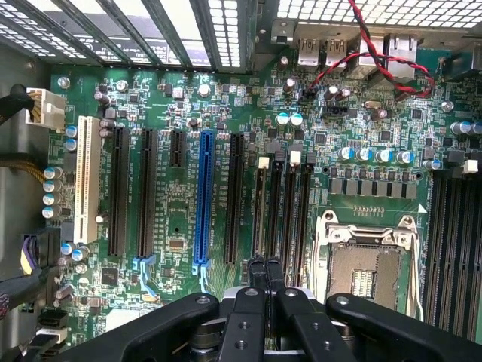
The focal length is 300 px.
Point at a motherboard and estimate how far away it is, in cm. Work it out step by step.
Location: (194, 173)
Opposite edges: (47, 206), (432, 184)
Apparent span = sqrt((432 - 47)^2 + (206 - 184)^2) = 386 px
Real span ≈ 27.2 cm
Distance from the camera = focal length * real span / apparent span = 300 * 27.2 / 386 = 21.1 cm
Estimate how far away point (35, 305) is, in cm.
19.1
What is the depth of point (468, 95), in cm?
20.6
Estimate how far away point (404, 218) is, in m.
0.208
